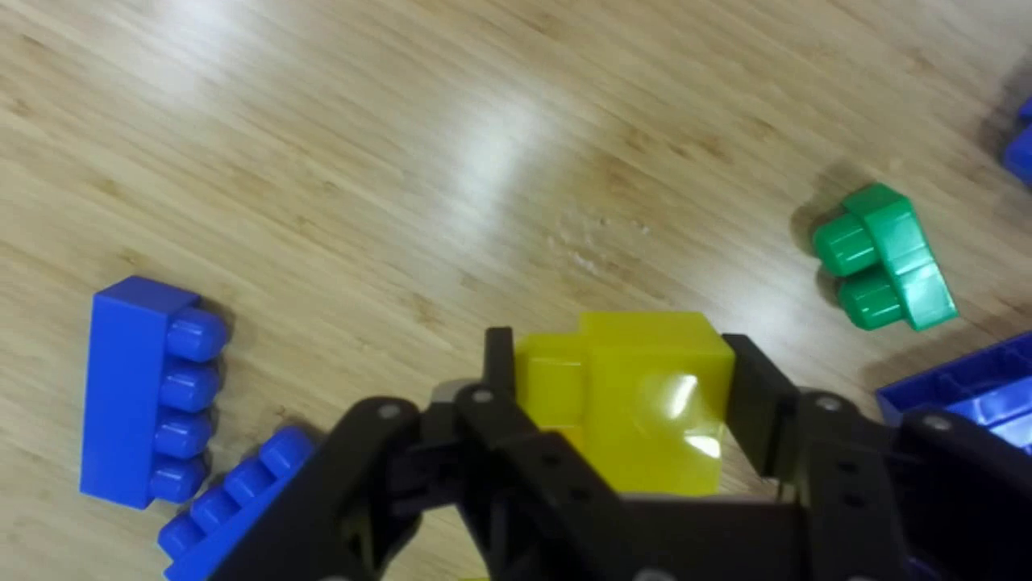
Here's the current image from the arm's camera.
**In a per-half count of items, which half's total, right or left, does the blue brick @ (156, 337) not add to?**
right

**Were the yellow block @ (622, 382) and the blue brick @ (156, 337) swapped, would the camera then see the yellow block @ (622, 382) to the left or right of the blue brick @ (156, 337)?**
left

